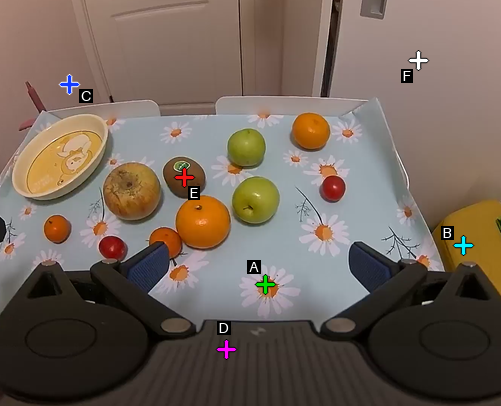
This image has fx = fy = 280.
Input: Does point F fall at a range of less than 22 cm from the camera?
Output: no
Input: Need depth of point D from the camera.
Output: 5.3 cm
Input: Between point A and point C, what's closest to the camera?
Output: point A
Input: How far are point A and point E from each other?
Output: 16.3 cm
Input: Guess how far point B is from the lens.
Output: 65.1 cm
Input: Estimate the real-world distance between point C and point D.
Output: 147.0 cm
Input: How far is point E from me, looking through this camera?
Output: 34.4 cm
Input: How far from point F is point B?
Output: 55.9 cm
